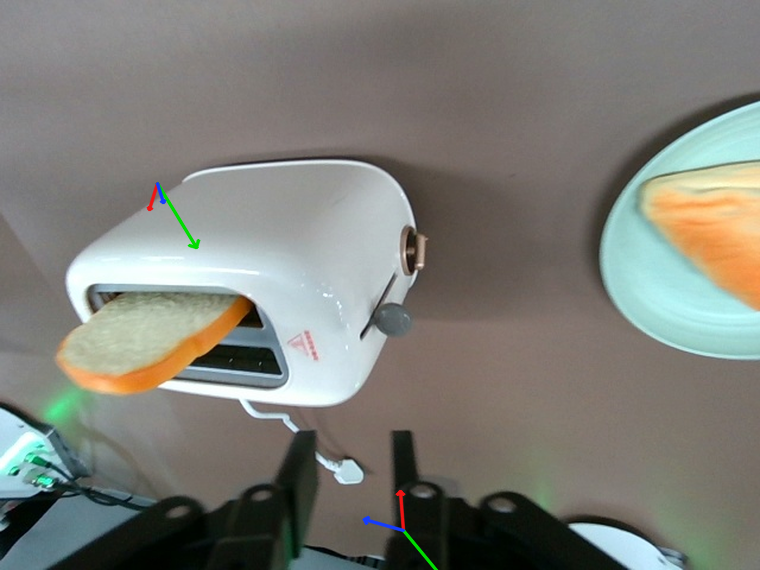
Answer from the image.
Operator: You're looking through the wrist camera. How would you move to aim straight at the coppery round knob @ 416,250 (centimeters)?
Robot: 3.3 to the right, then 5.4 up
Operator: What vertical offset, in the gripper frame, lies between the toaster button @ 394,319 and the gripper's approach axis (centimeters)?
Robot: 1.7 up
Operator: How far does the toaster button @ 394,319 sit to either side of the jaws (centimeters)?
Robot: 1.5 to the right
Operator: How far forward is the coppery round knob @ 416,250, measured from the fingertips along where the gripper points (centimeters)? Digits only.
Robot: 20.6
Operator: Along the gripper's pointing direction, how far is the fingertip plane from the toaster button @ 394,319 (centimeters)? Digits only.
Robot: 13.1
